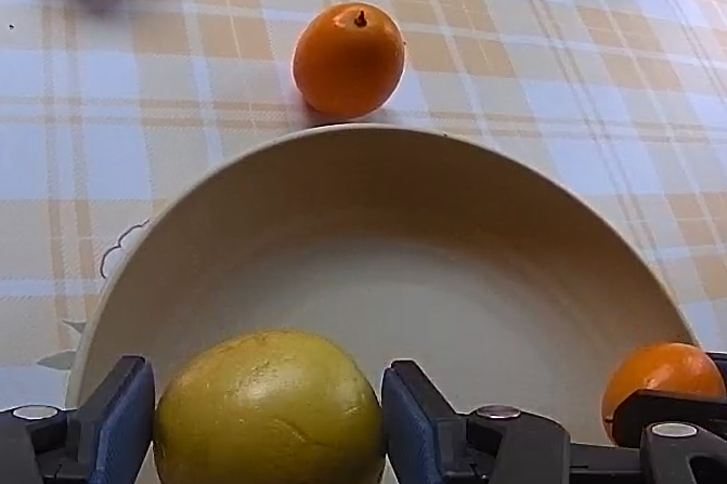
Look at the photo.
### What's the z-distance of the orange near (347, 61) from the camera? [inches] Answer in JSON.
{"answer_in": 9.7}

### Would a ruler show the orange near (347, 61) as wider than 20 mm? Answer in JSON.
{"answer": true}

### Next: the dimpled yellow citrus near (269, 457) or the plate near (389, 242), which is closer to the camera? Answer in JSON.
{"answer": "dimpled yellow citrus"}

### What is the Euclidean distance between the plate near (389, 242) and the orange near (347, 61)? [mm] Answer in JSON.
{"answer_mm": 57}

